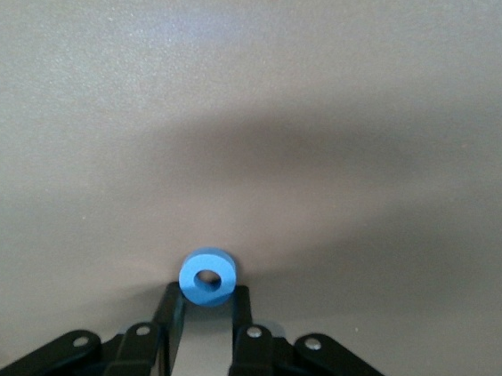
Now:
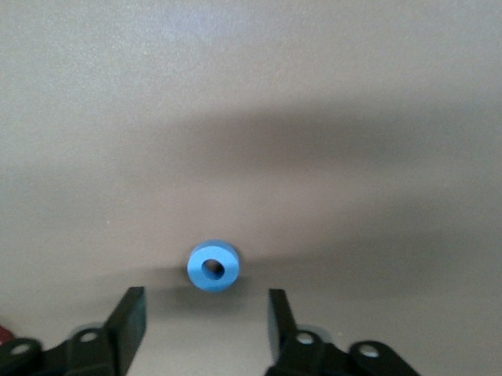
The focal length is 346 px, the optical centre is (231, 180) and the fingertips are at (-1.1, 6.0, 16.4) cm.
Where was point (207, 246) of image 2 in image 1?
[202, 254]
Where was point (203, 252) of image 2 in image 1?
[197, 260]
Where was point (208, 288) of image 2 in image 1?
[203, 302]
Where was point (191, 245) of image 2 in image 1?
[185, 255]
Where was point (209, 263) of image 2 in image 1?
[205, 274]
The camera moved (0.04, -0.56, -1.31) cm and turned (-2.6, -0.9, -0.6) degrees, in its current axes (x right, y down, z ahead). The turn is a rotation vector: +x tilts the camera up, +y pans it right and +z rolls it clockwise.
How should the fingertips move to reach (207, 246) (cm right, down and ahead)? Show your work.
Match in image 1: (202, 254)
Lens distortion: small
Corrected for the turn = (202, 254) rotated by (2.6, 0.9, 0.6) degrees = (207, 237)
Shift in y = 237 - 246 = -9 px, too small to triangulate
Depth by eye ≈ 16.7 cm
Right of the camera = (x - centre x) * depth / focal length = (207 - 231) * 16.7 / 346 = -1.2 cm
Down from the camera = (y - centre y) * depth / focal length = (246 - 180) * 16.7 / 346 = 3.2 cm
From the fingertips = (right, down, depth) - fingertips = (-1.2, 3.2, 16.7) - (-1.1, 6.0, 16.4) = (-0.1, -2.8, 0.3) cm
Is that point where the fingertips would close? no
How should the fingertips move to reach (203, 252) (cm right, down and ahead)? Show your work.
Match in image 1: (197, 260)
Lens distortion: small
Corrected for the turn = (197, 260) rotated by (2.6, 0.9, 0.6) degrees = (202, 243)
Shift in y = 243 - 252 = -9 px, too small to triangulate
Depth by eye ≈ 16.7 cm
Right of the camera = (x - centre x) * depth / focal length = (203 - 231) * 16.7 / 346 = -1.4 cm
Down from the camera = (y - centre y) * depth / focal length = (252 - 180) * 16.7 / 346 = 3.5 cm
From the fingertips = (right, down, depth) - fingertips = (-1.4, 3.5, 16.7) - (-1.1, 6.0, 16.4) = (-0.3, -2.5, 0.3) cm
Is that point where the fingertips would close? no
